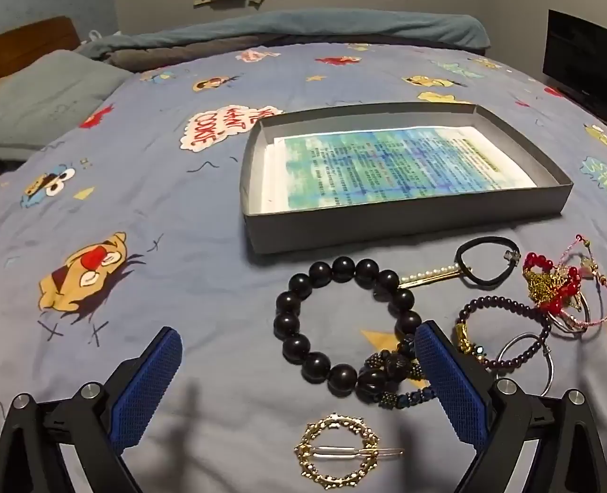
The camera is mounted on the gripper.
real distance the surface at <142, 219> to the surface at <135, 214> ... 1.5cm
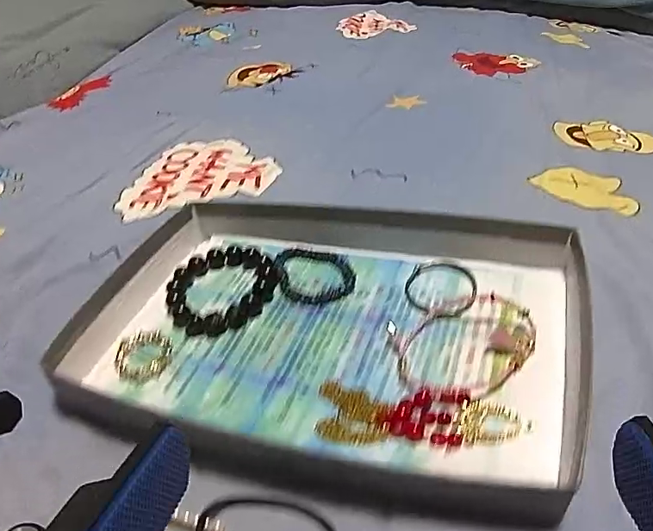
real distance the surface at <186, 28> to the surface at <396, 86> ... 57.6cm
